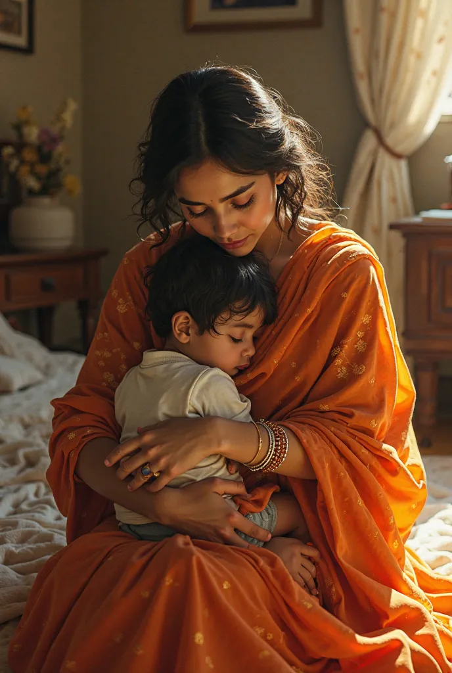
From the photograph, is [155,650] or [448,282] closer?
[155,650]

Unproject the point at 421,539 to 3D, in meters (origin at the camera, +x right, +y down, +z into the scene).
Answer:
(0.51, 0.53, 2.12)

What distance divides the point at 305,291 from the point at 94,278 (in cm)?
284

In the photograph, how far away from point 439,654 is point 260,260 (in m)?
0.82

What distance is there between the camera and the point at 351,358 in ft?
5.28

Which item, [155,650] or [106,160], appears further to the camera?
[106,160]

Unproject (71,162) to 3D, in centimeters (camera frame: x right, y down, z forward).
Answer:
(-91, -103, 484)

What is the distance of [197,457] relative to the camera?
145 cm

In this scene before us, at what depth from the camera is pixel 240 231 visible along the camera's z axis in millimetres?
1592

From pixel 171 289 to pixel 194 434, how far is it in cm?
31

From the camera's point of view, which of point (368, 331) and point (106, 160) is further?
point (106, 160)

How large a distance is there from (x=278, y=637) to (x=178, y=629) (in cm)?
18

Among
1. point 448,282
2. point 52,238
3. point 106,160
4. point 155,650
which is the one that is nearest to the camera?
point 155,650

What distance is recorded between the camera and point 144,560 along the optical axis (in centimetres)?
137

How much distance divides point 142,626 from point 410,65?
132 inches

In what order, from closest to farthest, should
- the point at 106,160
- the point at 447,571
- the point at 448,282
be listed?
the point at 447,571, the point at 448,282, the point at 106,160

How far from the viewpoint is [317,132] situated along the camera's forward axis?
4.39 m

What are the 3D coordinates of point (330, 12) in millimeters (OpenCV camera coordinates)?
(541, -1681, 4246)

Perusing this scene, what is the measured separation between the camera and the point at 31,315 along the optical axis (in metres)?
4.59

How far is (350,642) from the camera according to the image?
1403mm

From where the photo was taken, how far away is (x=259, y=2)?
436 centimetres

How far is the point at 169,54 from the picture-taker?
4617 millimetres

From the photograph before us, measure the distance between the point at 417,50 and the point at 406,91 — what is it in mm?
198
